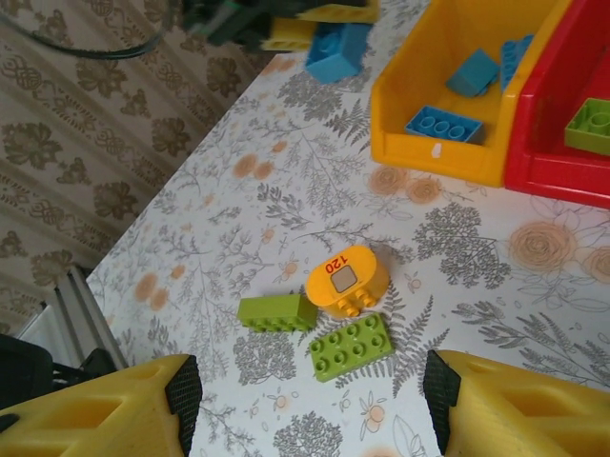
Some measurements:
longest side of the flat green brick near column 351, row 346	6 centimetres
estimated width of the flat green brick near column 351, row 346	3 centimetres
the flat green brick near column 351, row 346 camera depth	28 centimetres
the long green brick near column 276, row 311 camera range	31 centimetres
